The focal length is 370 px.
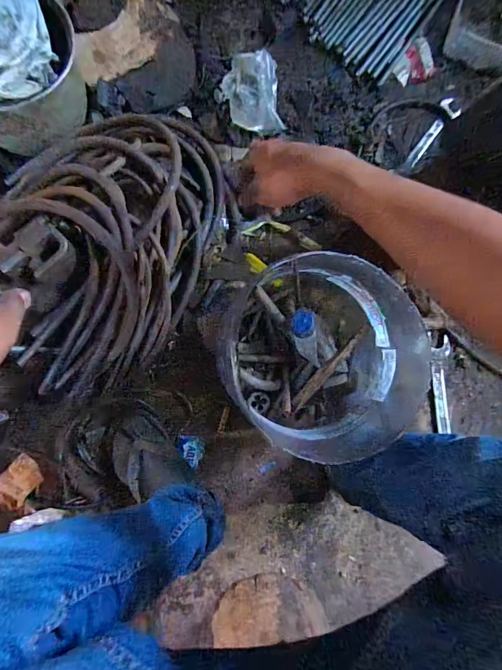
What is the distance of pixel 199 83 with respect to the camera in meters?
0.720

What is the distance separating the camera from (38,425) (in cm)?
61.0

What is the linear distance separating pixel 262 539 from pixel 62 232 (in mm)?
604

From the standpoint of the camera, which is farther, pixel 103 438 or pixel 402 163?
pixel 402 163

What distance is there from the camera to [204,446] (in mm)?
671

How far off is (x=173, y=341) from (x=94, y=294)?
0.158 m

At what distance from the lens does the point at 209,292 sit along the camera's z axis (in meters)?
0.668

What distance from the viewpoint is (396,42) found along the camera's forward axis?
76.2 centimetres

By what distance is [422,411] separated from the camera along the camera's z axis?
0.730 meters

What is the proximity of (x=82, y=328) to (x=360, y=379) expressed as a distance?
17.24 inches

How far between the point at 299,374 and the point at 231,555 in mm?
357

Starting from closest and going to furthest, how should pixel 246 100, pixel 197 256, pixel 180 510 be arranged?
pixel 180 510 < pixel 197 256 < pixel 246 100

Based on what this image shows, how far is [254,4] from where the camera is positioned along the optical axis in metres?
0.744

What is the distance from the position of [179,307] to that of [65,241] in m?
0.212

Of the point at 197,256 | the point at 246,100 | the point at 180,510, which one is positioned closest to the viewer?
the point at 180,510

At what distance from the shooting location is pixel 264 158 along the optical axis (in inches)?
14.46

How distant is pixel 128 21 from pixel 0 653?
3.088ft

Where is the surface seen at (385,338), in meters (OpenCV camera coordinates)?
(0.195, 0.006, 0.537)

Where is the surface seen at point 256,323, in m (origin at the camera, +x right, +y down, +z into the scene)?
(0.010, -0.019, 0.644)

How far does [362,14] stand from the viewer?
74.7cm

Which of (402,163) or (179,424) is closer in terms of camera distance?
(179,424)

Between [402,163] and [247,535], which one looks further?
[402,163]

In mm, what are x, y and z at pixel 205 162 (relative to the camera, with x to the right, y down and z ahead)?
(-83, -311, 671)
